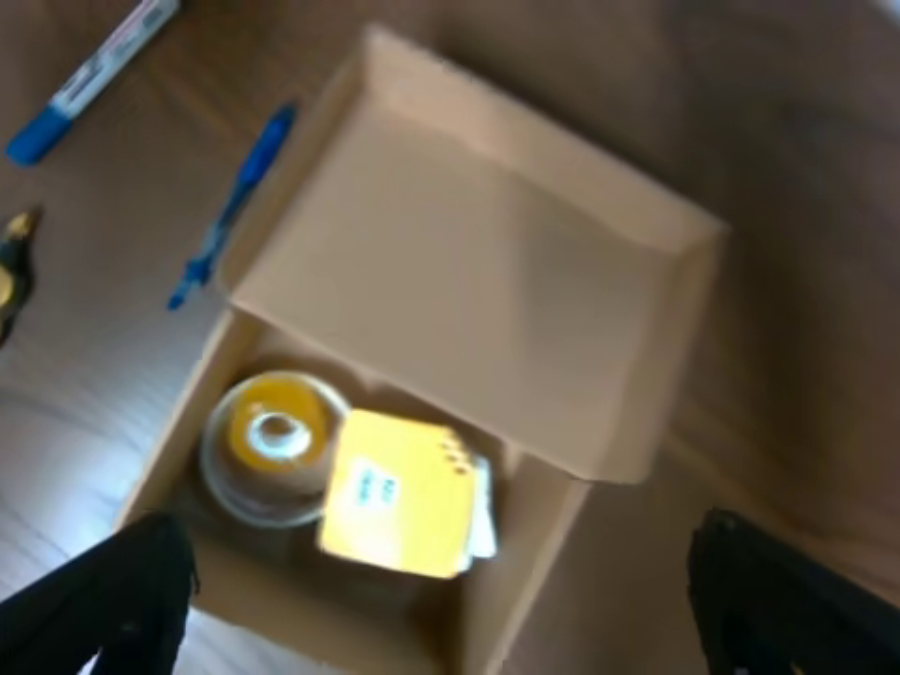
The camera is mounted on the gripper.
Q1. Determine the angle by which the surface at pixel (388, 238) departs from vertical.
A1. around 80 deg

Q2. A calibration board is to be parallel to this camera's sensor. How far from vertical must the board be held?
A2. around 82 deg

